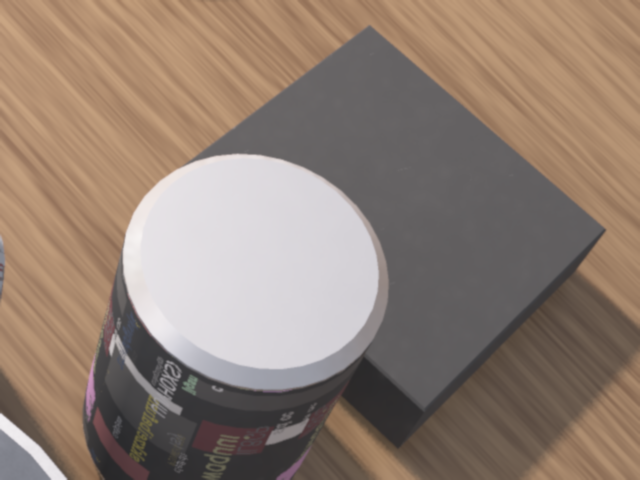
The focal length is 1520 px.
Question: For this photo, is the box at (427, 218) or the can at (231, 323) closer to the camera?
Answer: can

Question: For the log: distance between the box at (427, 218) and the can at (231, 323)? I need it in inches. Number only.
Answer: 5.8

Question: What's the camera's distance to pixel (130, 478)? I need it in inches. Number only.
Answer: 18.3

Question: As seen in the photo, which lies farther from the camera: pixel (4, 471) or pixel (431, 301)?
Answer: pixel (431, 301)

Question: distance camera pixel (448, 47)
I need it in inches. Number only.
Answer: 24.3

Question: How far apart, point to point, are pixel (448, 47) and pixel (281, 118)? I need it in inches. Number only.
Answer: 4.3

